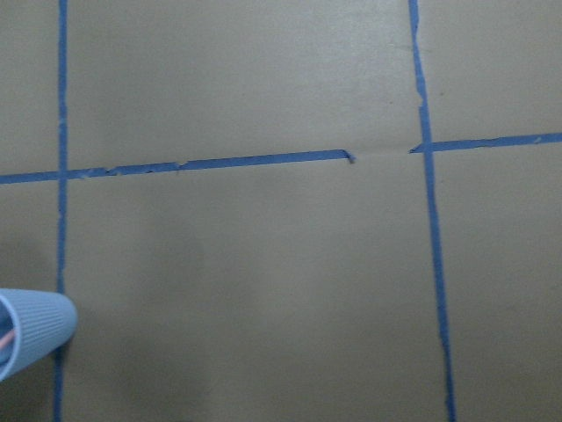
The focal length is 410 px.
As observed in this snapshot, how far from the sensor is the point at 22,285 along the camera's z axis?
1.418ft

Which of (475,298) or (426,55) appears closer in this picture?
(475,298)

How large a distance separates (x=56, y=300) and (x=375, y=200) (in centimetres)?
33.8

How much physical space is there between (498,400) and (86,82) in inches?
21.63

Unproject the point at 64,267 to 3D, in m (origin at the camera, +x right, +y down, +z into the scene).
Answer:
(-0.232, 0.062, 0.433)

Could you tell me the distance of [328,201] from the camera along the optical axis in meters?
0.430

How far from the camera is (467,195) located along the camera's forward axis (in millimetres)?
424

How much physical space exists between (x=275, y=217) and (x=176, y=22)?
0.250m

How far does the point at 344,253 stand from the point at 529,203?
198 millimetres

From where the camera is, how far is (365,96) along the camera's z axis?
1.449 ft

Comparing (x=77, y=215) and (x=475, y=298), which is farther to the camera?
(x=77, y=215)

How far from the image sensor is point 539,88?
0.434 metres

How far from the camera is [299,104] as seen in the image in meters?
0.444

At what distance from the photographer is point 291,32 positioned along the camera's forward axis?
1.490 ft

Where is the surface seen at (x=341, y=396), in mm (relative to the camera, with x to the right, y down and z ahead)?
(59, 186, 406)

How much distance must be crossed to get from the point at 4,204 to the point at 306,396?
15.05 inches

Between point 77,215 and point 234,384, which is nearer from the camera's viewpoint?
point 234,384

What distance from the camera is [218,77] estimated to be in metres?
0.451

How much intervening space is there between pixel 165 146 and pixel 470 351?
382mm

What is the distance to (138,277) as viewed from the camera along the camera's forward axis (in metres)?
0.429

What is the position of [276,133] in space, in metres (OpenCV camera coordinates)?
(-0.006, -0.083, 0.441)
